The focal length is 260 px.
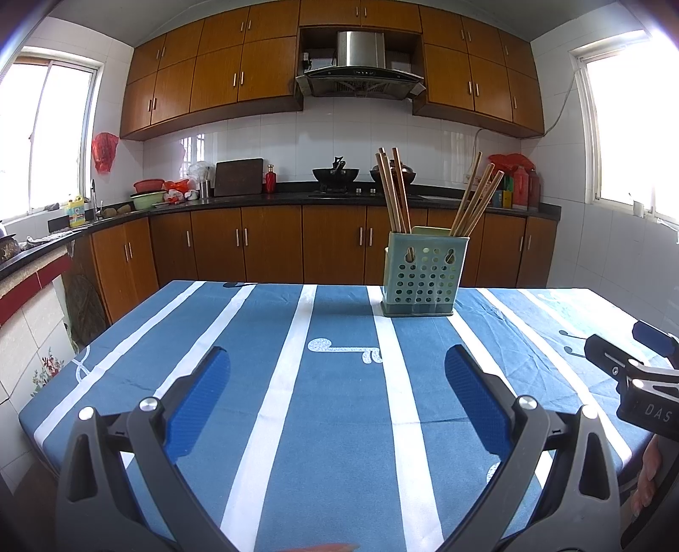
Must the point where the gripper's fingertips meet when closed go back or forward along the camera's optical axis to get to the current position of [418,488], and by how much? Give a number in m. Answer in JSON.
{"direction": "forward", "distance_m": 0.022}

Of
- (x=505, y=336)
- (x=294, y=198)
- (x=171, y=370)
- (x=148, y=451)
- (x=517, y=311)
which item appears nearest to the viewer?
(x=148, y=451)

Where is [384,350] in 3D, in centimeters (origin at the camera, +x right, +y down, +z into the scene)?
(6.3, 10.1, 34.5)

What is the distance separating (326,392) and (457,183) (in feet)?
7.230

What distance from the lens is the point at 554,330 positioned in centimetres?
36.3

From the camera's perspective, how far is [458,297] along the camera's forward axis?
51.3cm

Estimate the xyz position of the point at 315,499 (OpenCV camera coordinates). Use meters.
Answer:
(-0.018, 0.171, 0.146)

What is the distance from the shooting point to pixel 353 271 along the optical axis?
1.638 m

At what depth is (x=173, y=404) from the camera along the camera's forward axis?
2.54 inches

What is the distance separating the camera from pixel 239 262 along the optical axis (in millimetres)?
1612

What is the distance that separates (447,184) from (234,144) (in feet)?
6.069

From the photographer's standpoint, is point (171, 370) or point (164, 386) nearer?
point (164, 386)

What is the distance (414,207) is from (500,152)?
4.289 ft

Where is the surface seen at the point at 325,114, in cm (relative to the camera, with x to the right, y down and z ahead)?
(-10.8, -130.6, 181.1)

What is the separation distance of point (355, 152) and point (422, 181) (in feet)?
1.983

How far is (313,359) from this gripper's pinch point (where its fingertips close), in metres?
0.209

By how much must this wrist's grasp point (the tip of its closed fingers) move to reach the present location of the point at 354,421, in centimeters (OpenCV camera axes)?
(1.5, 10.7, 9.8)

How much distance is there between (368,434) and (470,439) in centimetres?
10.2

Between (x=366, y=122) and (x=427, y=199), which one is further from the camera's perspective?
(x=366, y=122)

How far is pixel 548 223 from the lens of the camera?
149.0 centimetres

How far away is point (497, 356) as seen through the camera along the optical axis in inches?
12.39

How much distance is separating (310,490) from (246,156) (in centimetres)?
224.8

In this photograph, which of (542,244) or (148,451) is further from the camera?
(542,244)

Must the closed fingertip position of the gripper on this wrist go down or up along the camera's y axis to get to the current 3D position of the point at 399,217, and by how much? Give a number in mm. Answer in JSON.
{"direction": "up", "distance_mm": 122}

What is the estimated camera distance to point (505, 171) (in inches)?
68.33

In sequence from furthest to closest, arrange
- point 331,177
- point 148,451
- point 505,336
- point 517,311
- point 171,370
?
point 331,177, point 517,311, point 505,336, point 171,370, point 148,451

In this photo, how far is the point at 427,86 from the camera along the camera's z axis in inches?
55.16
